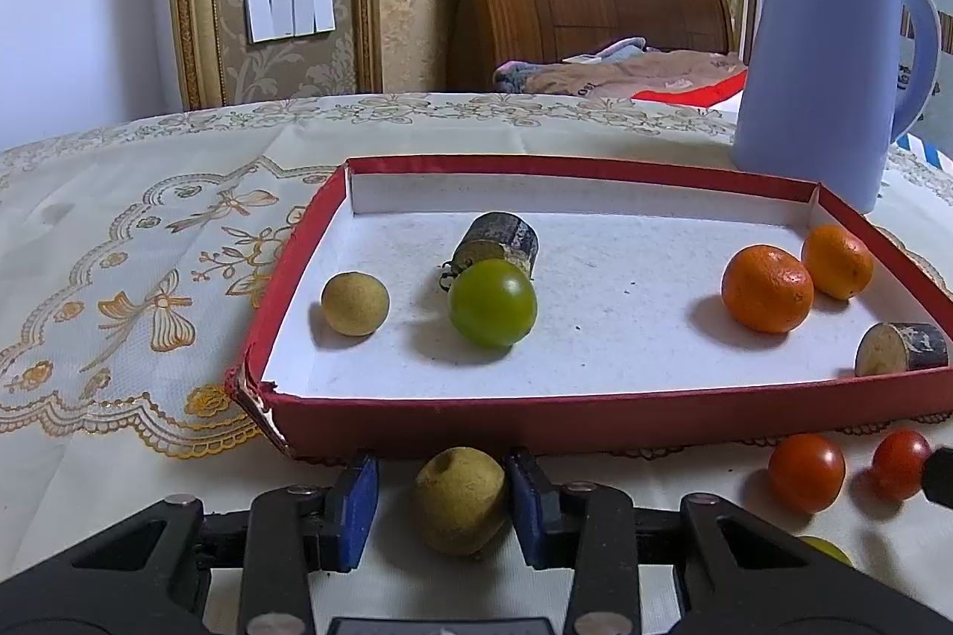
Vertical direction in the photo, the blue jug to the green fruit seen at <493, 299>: down.
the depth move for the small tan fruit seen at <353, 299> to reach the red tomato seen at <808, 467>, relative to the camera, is closer
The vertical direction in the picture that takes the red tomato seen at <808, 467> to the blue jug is up.
